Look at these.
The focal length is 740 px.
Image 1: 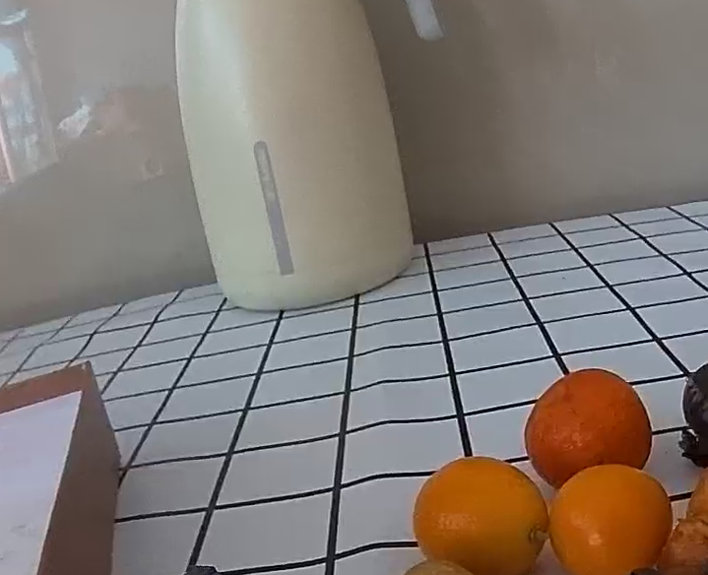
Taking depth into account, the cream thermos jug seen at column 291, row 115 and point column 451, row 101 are 17.0 cm apart.
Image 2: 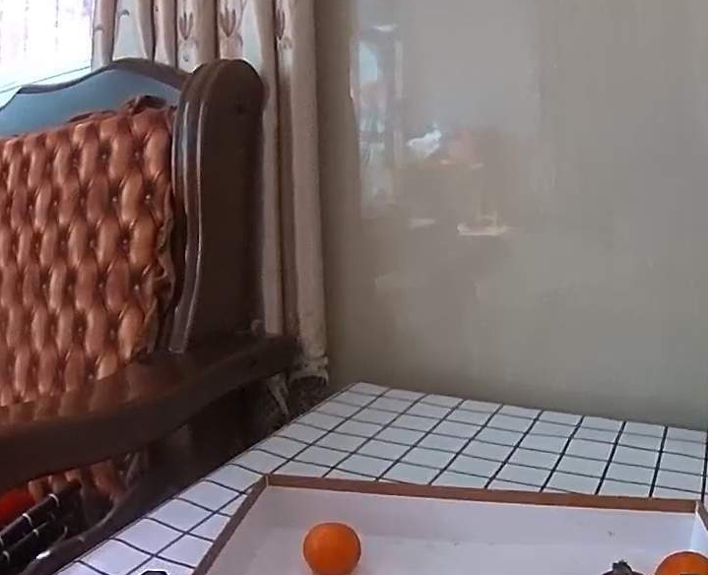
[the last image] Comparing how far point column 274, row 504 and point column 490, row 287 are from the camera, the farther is point column 490, row 287.
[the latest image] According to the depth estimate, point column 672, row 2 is 70.7 cm from the camera.
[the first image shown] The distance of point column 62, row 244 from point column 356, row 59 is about 30.8 cm.
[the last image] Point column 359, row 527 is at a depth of 53.3 cm.
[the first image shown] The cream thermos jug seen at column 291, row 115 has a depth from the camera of 42.0 cm.
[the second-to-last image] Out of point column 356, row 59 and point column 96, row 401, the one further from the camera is point column 356, row 59.
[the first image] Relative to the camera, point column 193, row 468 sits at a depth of 28.5 cm.
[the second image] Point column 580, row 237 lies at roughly 79.5 cm from the camera.
